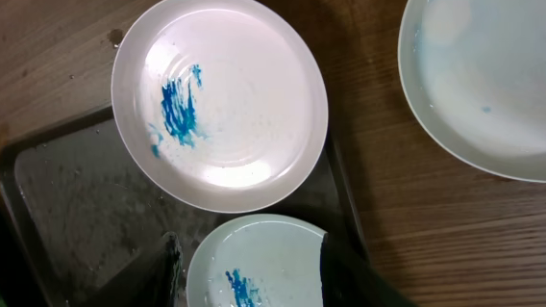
- by how far is the side plate at 493,67 above or below the gripper axis in the wrist cam image
No need to be exact.
- 2 centimetres up
- Check the distance from my fingertips to the dark tray at 71,212. No need to be exact.
- about 35 centimetres
- Check whether the back plate at 219,100 sits less than 40 centimetres away from the jaw tips.
- yes
